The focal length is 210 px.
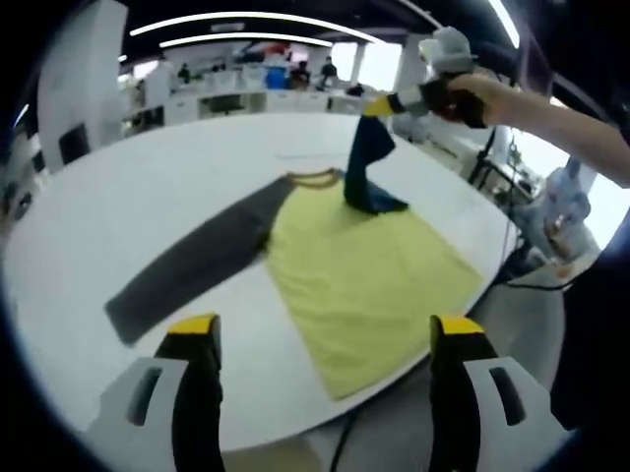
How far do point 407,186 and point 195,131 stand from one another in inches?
32.85

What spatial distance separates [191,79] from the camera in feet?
11.573

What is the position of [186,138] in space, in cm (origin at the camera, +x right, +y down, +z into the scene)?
(-52.3, -35.1, 61.6)

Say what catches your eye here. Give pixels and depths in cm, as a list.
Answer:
- round white table (148, 187): 37.6 cm
- blue sleeve (368, 159): 34.9 cm
- yellow shirt (364, 270): 31.9 cm

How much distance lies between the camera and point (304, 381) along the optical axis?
0.188 m

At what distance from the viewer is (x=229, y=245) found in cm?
30.6

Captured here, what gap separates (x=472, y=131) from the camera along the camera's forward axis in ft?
11.195

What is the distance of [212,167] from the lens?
1.556ft

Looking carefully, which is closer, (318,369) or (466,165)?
(318,369)

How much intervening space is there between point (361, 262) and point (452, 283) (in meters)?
0.182

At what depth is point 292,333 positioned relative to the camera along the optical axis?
0.229 meters

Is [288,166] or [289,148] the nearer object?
[288,166]

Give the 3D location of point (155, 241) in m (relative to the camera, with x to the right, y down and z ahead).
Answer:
(-0.293, 0.020, 0.276)

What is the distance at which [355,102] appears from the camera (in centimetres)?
237.1

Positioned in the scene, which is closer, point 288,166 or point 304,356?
point 304,356

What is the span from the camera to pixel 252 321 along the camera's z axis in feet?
0.755

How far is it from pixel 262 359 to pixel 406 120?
12.338 feet

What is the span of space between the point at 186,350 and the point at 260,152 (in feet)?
1.969
